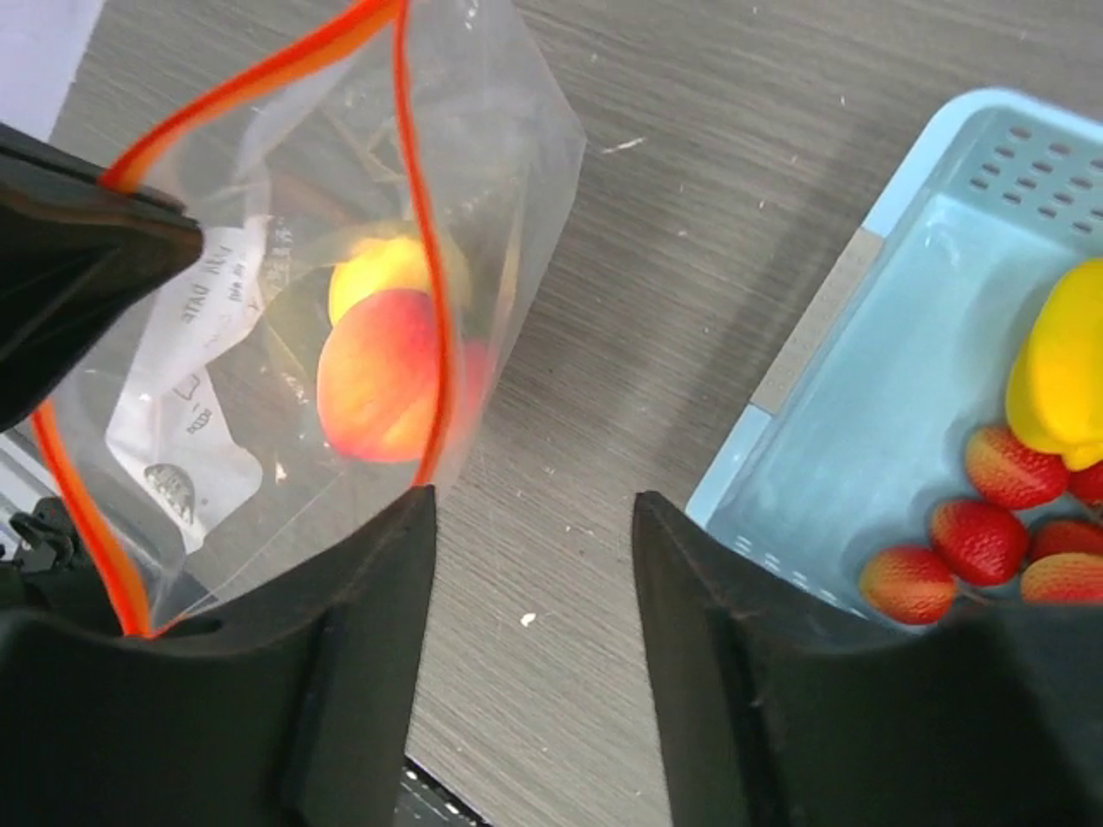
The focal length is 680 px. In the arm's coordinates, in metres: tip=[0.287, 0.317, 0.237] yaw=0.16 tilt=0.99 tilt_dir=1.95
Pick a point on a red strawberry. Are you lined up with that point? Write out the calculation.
Red strawberry: at (978, 538)
Going straight down, the gripper lands at: (669, 488)
Gap right in the picture ≈ 0.134 m
Gap up in the picture ≈ -0.020 m
Picture right, in the arm's axes = (cos(yaw), sin(yaw)) = (cos(0.16), sin(0.16)) = (0.987, 0.159)
Picture up, in the arm's axes = (-sin(yaw), cos(yaw)) = (-0.159, 0.987)
Move = gap right × picture right + gap up × picture up = 0.134 × (0.987, 0.159) + (-0.020) × (-0.159, 0.987) = (0.135, 0.002) m
New position = tip + move = (0.287, 0.317) + (0.135, 0.002) = (0.422, 0.319) m
Length of the move = √(0.135² + 0.002²) = 0.135 m
Lined up (within 0.02 m)? 0.135 ≥ 0.02, so no
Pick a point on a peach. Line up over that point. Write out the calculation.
Peach: at (376, 362)
Going straight down, the gripper lands at: (669, 488)
Gap right in the picture ≈ -0.107 m
Gap up in the picture ≈ 0.054 m
Picture right, in the arm's axes = (cos(yaw), sin(yaw)) = (cos(0.16), sin(0.16)) = (0.987, 0.159)
Picture up, in the arm's axes = (-sin(yaw), cos(yaw)) = (-0.159, 0.987)
Move = gap right × picture right + gap up × picture up = -0.107 × (0.987, 0.159) + 0.054 × (-0.159, 0.987) = (-0.114, 0.036) m
New position = tip + move = (0.287, 0.317) + (-0.114, 0.036) = (0.173, 0.353) m
Length of the move = √((-0.114)² + 0.036²) = 0.120 m
Lined up before the move (within 0.02 m)? 0.120 ≥ 0.02, so no
